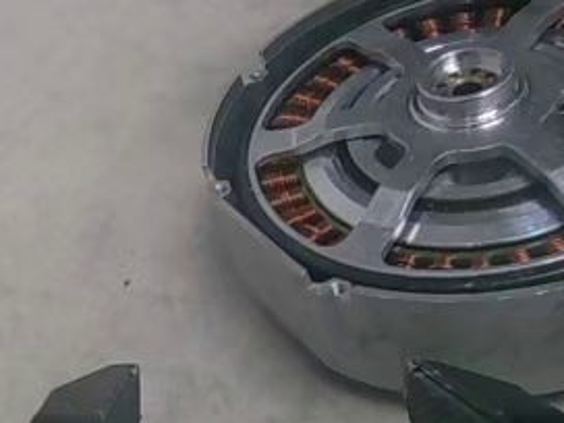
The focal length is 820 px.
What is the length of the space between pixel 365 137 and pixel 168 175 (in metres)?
0.06

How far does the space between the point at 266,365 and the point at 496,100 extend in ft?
0.18

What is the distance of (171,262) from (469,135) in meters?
0.07

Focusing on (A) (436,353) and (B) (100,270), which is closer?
(A) (436,353)

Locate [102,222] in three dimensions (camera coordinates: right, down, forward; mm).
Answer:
(-40, 3, 179)

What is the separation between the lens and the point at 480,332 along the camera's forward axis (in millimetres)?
112

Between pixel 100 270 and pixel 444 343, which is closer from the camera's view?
pixel 444 343

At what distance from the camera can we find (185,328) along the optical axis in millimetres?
151

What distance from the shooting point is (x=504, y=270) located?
0.11 metres

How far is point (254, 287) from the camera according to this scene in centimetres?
13.6

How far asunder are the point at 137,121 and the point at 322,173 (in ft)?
0.26

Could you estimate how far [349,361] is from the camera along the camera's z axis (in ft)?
0.41

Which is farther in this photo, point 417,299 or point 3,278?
point 3,278

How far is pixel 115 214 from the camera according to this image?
180mm

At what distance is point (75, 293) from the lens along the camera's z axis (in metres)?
0.17

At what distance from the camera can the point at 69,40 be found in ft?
0.78

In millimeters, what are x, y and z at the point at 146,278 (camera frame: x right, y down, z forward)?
(-28, 14, 164)
